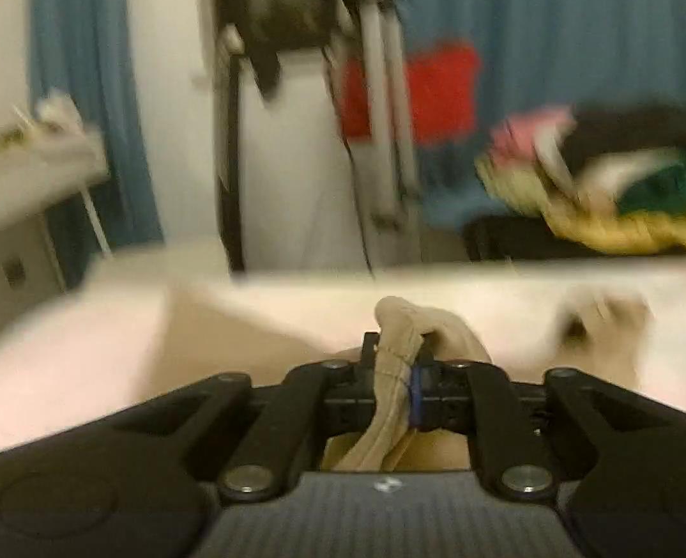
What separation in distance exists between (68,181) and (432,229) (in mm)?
1097

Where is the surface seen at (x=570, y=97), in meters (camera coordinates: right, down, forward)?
(0.651, -0.517, 1.181)

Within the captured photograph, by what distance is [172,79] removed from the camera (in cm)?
148.6

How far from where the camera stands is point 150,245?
1.659 metres

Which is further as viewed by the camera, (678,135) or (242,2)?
(242,2)

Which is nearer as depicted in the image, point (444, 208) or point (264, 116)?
point (444, 208)

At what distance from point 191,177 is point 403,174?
0.945m

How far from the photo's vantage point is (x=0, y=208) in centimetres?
101.3

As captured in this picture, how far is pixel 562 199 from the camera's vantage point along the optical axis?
0.980 meters

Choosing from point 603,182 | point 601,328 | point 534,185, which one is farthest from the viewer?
point 534,185

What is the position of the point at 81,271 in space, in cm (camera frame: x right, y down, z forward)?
(-103.9, -0.7, 167.5)

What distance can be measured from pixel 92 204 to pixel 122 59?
1.697 feet

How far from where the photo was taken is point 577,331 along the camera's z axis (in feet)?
0.681

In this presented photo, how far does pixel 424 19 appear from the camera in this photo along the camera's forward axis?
1168mm

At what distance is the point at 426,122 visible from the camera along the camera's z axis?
0.999 metres

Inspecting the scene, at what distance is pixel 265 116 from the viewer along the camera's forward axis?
1466mm

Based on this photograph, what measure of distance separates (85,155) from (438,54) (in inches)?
44.35

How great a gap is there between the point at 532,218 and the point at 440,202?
0.239 m

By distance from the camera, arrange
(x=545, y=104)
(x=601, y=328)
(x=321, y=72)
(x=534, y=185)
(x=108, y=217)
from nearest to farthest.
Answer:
1. (x=601, y=328)
2. (x=534, y=185)
3. (x=545, y=104)
4. (x=321, y=72)
5. (x=108, y=217)

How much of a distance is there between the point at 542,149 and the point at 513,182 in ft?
0.373

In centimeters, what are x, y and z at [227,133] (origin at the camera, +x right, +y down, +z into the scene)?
(-24.3, -29.5, 93.0)

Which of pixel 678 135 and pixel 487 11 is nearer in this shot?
pixel 678 135

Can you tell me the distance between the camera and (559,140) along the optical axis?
0.932 meters
